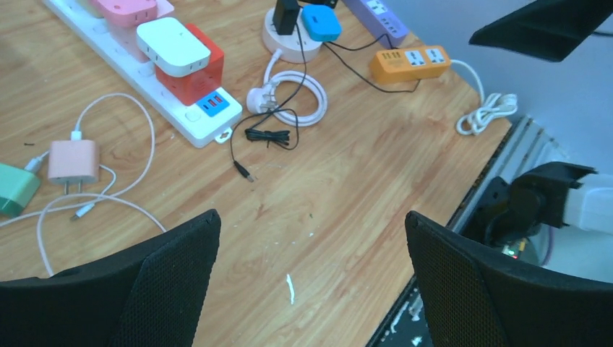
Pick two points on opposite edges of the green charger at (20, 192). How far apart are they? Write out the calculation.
Actual size ≈ 4.6 cm
Endpoints: (20, 168), (20, 214)
Apparent size = 214 − 168 = 46 px
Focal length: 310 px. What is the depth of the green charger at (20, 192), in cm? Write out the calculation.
Depth = focal length × actual size / apparent size = 310 × 4.6 / 46 = 31.0 cm
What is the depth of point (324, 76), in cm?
52.3
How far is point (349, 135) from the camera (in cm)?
49.0
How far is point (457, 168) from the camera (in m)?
0.533
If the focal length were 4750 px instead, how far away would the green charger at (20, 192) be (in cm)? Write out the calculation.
Depth = focal length × actual size / apparent size = 4750 × 4.6 / 46 = 475.0 cm
